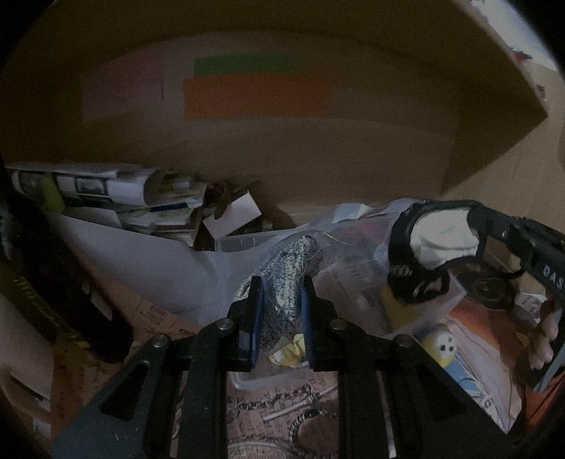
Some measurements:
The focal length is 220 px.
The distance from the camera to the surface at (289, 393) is 17 centimetres.
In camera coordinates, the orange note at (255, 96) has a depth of 25 centimetres.
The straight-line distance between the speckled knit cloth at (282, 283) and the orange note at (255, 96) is 25 centimetres.
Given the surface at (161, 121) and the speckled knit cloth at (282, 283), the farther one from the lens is the surface at (161, 121).
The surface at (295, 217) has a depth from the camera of 38 centimetres.
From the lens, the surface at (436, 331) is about 18 centimetres away.
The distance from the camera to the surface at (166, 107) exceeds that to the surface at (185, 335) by 3 centimetres.
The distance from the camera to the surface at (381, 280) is 29 centimetres.
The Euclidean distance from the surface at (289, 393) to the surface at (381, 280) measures 20 centimetres.
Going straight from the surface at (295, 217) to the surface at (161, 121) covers 27 centimetres.
